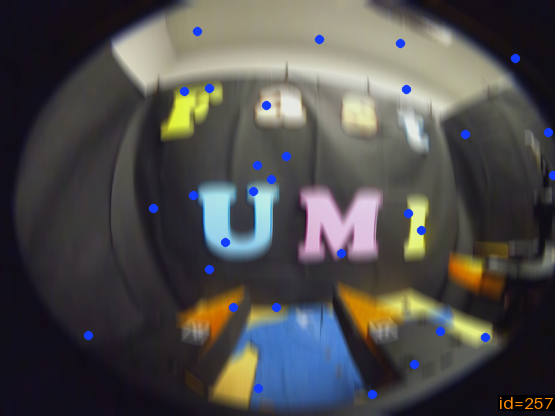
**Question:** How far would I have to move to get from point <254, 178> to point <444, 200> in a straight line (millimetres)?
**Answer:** 997

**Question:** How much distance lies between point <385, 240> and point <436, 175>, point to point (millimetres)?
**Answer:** 518

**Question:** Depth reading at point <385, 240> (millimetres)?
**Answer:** 707

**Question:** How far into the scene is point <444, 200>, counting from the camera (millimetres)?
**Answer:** 698

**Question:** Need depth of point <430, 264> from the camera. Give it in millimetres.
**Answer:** 708

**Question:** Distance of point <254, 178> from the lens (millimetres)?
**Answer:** 719

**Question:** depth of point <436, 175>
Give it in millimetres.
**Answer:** 698

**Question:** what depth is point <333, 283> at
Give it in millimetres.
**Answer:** 722

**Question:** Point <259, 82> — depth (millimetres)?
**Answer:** 699

